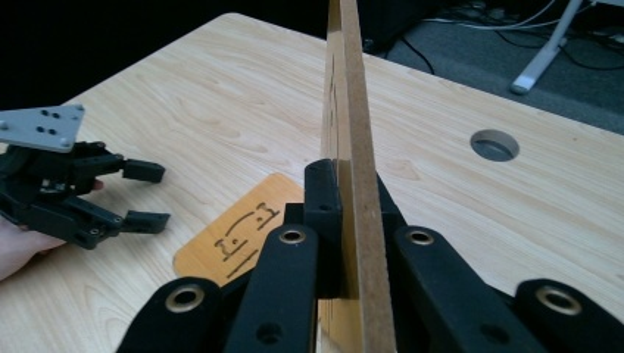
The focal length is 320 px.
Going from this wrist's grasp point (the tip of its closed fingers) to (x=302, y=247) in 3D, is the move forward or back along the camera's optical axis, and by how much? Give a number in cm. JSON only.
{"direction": "back", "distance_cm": 4.0}

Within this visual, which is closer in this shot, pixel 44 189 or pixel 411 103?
pixel 44 189

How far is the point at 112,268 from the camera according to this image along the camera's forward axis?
304 millimetres

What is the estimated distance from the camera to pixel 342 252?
82mm

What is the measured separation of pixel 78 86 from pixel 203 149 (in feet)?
1.698

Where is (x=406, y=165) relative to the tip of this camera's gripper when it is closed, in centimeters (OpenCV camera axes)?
(9.5, -2.1, 23.2)

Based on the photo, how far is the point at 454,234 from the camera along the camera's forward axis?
289 mm

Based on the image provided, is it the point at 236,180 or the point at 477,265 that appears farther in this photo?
the point at 236,180

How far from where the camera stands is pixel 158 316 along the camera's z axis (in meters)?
0.054

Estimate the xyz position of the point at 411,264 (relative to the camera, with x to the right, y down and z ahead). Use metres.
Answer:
(0.021, 0.018, 0.066)

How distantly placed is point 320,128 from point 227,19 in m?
0.368

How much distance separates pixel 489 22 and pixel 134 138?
6.136 ft

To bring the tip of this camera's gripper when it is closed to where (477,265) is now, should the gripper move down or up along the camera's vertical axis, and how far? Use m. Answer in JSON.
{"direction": "down", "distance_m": 0.066}

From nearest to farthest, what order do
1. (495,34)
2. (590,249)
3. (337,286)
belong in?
(337,286)
(590,249)
(495,34)

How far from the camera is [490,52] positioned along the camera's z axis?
1.507 m

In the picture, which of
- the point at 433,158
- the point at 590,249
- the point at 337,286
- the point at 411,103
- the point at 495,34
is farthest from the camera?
the point at 495,34

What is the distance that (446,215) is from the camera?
0.302m

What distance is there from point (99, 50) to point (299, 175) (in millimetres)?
655

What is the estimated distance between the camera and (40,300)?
291mm

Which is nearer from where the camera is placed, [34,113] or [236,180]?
[34,113]

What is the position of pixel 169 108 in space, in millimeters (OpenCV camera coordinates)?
(-200, -99, 454)

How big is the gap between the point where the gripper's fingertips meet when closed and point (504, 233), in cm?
24.2

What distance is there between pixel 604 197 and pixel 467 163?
0.121 meters

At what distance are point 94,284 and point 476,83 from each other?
1.510 m

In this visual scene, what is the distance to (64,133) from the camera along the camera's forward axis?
0.248 metres

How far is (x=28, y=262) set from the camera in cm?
31.6

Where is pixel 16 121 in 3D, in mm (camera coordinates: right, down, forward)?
(-216, -41, 234)
